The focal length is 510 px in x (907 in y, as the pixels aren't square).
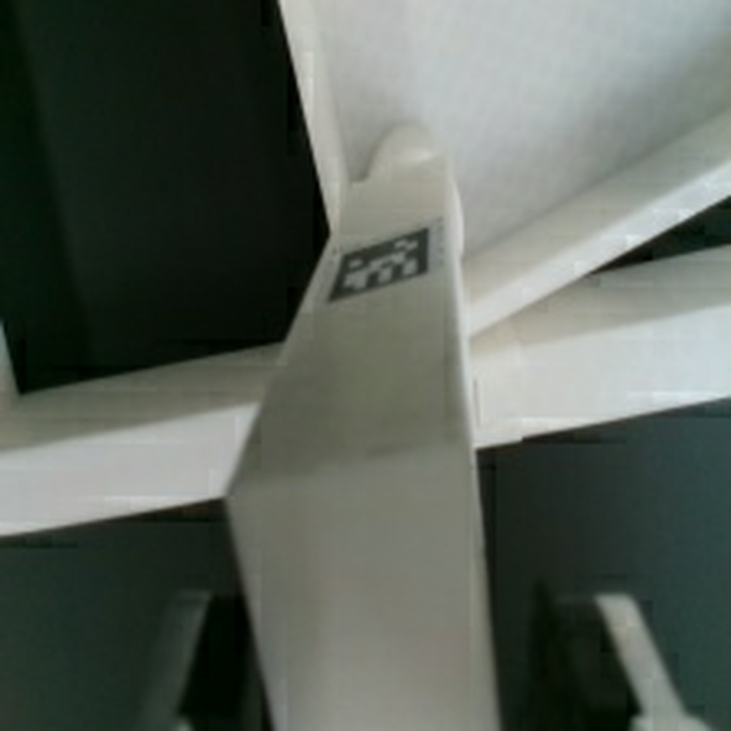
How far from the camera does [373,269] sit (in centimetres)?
10.9

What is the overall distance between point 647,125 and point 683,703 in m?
0.17

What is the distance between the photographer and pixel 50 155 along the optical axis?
0.20 meters

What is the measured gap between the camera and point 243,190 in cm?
19.7

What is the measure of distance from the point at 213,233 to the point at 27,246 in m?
0.07

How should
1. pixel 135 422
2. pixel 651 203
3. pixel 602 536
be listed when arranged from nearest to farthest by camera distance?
pixel 651 203 < pixel 135 422 < pixel 602 536

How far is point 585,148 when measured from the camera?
0.625 ft

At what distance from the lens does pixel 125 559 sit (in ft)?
0.78

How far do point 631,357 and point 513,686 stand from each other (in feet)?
0.39

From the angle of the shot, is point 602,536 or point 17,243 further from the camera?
point 602,536

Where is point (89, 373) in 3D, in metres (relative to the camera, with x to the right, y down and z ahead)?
(-0.117, 0.003, 0.216)

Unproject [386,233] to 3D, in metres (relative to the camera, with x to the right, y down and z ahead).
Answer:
(0.004, -0.017, 0.124)

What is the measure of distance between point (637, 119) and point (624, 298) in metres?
0.04

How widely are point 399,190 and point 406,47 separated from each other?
0.05 meters

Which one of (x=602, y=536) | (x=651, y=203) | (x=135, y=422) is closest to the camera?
(x=651, y=203)

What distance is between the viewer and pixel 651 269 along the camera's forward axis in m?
0.20

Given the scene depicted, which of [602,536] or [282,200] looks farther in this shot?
[602,536]

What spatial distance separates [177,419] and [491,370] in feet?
0.37

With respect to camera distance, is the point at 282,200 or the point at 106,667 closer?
the point at 282,200

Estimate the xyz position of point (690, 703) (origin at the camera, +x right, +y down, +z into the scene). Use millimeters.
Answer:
(159, 96, 256)

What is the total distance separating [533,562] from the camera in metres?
0.24

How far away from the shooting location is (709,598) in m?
0.24

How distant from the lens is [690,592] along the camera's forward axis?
24.0 centimetres
